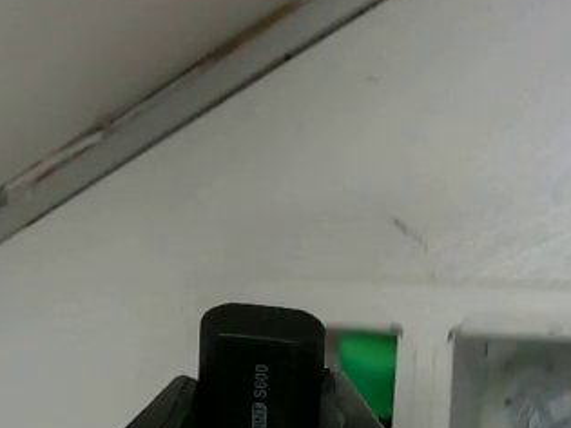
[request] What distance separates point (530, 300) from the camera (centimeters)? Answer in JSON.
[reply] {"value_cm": 22.9}
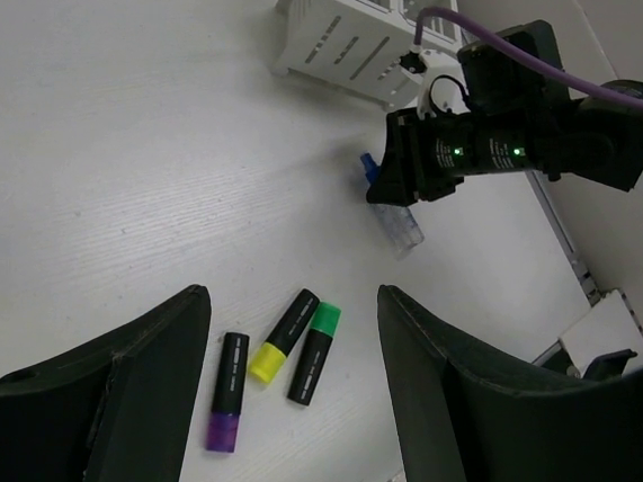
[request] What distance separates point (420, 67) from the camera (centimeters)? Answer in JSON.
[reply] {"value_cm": 44.1}
